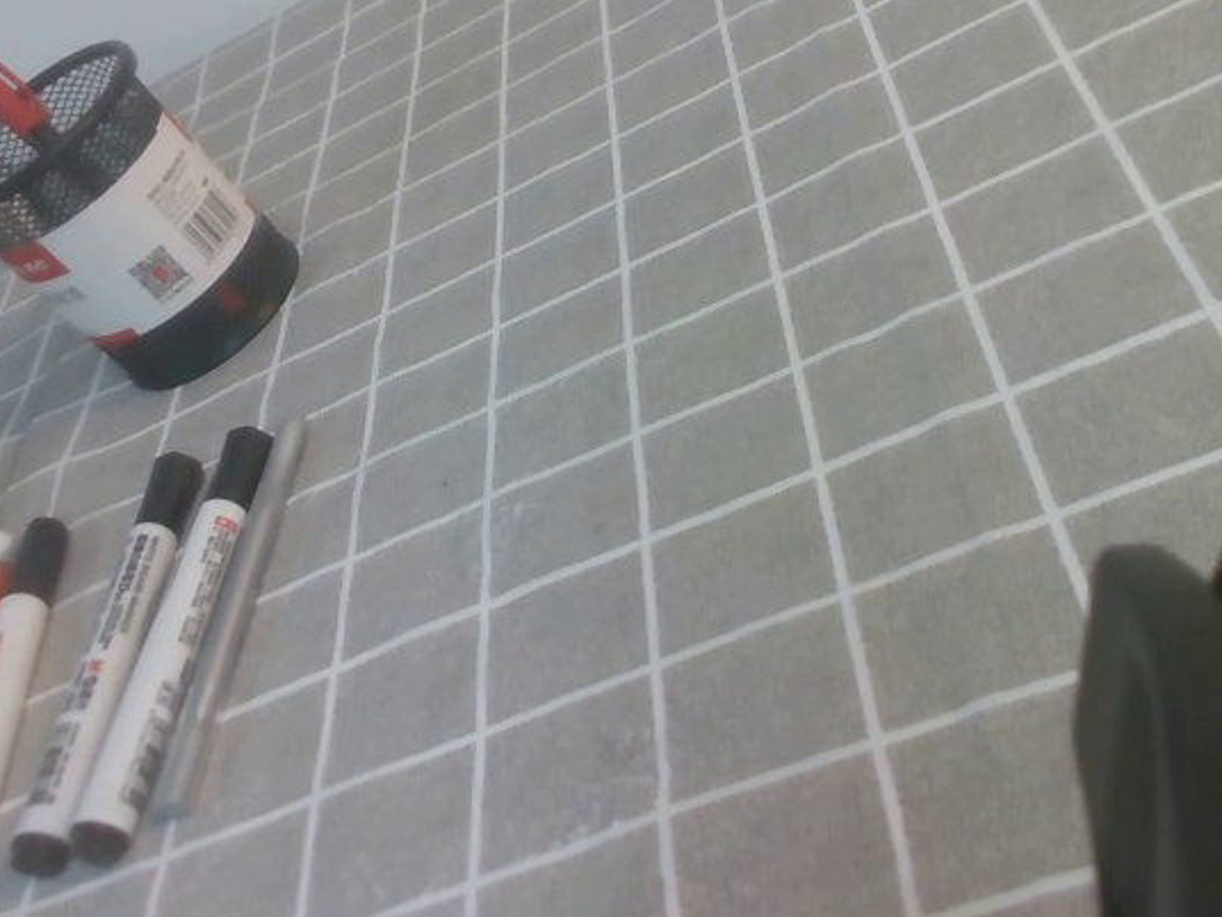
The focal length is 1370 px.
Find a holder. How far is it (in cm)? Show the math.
Position in the image: (121, 215)
Opposite edges: (14, 270), (182, 130)
Size in pixels = √((182 - 14)² + (270 - 130)²) = 219 px
Real size ≈ 7.7 cm
Depth = focal length × real size / size in pixels = 1370 × 7.7 / 219 = 48.2 cm
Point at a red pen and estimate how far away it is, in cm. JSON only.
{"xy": [1, 87], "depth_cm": 48.0}
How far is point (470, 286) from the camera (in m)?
0.47
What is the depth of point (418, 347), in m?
0.46
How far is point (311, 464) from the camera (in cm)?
44.8
